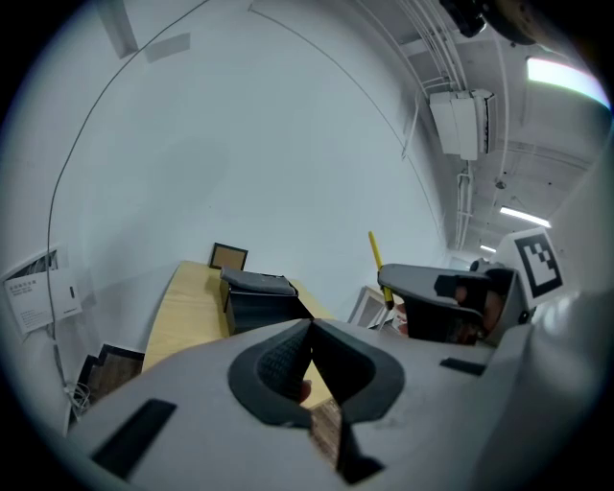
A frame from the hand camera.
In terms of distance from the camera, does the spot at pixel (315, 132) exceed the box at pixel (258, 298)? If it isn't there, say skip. yes
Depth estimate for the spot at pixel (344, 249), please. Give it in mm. 997
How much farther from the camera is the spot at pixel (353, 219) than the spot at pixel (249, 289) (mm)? 562
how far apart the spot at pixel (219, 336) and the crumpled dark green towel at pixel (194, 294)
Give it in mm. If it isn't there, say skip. skip
